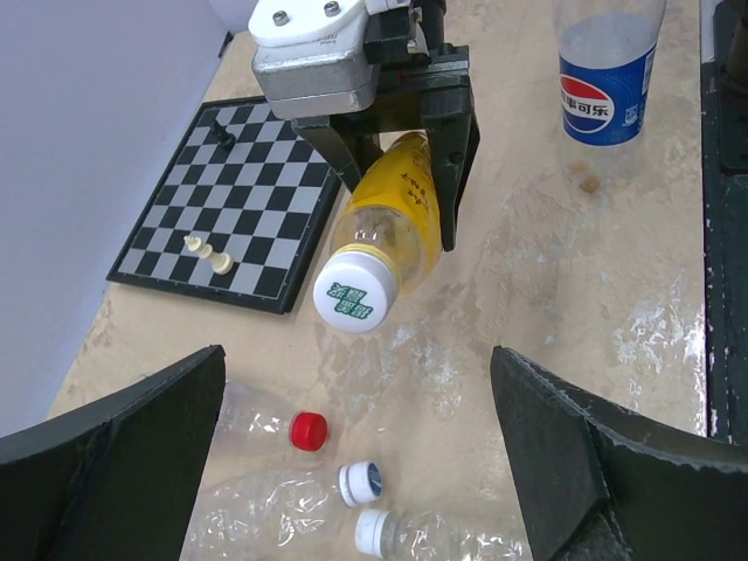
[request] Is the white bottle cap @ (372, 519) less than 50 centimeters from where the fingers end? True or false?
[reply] true
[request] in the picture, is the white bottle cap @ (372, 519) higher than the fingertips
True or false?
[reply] false
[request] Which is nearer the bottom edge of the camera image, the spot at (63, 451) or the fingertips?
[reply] the spot at (63, 451)
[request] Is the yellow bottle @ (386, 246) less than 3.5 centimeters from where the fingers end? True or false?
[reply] false
